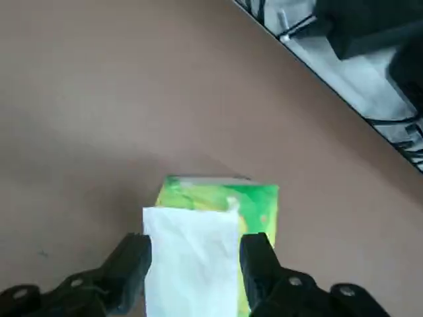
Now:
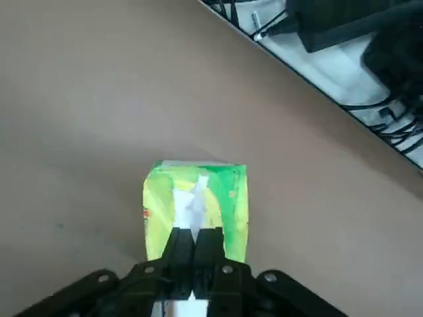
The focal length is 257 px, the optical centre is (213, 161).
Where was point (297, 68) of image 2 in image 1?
[322, 76]
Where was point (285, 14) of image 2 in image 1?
[315, 16]
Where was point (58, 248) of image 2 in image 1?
[39, 281]
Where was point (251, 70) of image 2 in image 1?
[276, 74]
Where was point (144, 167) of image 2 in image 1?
[152, 181]
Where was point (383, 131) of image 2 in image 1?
[406, 149]
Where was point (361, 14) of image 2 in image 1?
[401, 21]
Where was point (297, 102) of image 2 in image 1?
[322, 113]
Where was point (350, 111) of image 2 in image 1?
[375, 126]
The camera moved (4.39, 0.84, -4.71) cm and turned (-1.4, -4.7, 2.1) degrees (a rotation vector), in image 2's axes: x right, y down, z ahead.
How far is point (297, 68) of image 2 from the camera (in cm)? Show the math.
Match in image 1: (322, 76)
Lens distortion: small
Corrected for the turn = (322, 76) rotated by (1.4, 4.7, -2.1) degrees = (345, 61)
Shift in x = 345 - 297 = 48 px
Pixels from centre = 345 - 213 = 132 px
Depth = (focal length · move right - pixels from centre · move ahead) / shift = (257 · 4.39 - 132 · (-4.71)) / 48 = (1128.23 - (-621.72)) / 48 = 1749.95 / 48 = 36.5 cm
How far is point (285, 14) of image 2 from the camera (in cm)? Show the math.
Match in image 1: (315, 16)
Lens distortion: small
Corrected for the turn = (315, 16) rotated by (1.4, 4.7, -2.1) degrees = (336, -2)
Shift in x = 336 - 285 = 51 px
Pixels from centre = 336 - 213 = 123 px
Depth = (focal length · move right - pixels from centre · move ahead) / shift = (257 · 4.39 - 123 · (-4.71)) / 51 = (1128.23 - (-579.33)) / 51 = 1707.56 / 51 = 33.5 cm
